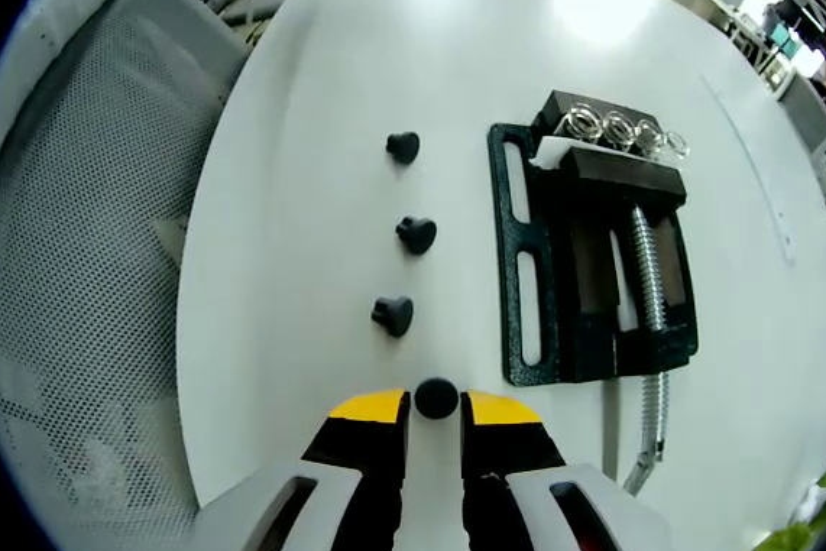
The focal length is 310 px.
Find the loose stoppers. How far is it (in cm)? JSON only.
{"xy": [415, 235], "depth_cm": 14.4}
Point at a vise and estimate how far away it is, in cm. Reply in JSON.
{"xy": [596, 253], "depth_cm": 13.1}
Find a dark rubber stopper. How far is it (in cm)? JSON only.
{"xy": [437, 395], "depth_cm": 12.2}
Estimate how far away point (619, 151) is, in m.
0.131
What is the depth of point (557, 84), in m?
0.207
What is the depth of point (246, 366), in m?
0.132
